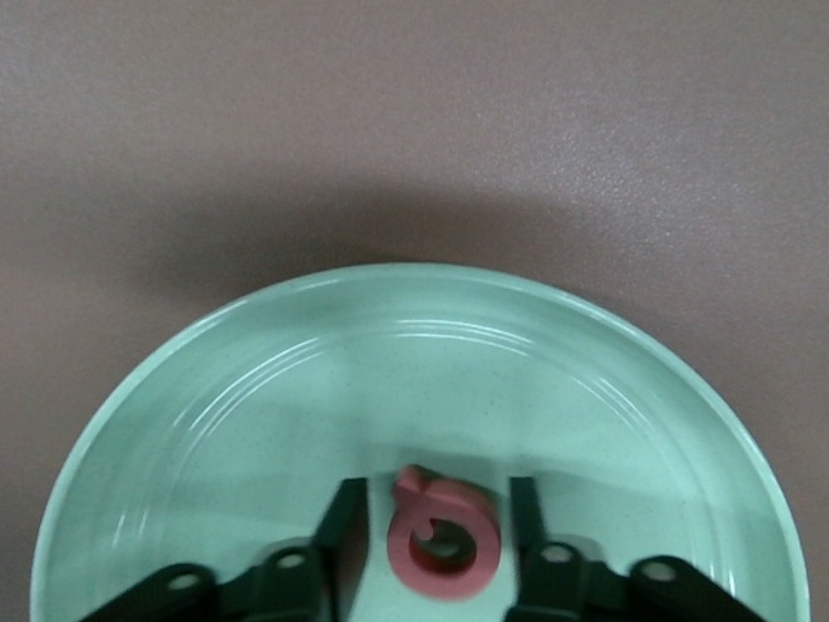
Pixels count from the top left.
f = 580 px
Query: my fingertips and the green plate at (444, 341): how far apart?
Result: 0.049 m
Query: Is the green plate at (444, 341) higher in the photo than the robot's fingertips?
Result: yes
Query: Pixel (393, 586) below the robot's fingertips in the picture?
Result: yes
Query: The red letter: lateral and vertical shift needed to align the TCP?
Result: left by 0.008 m and down by 0.002 m
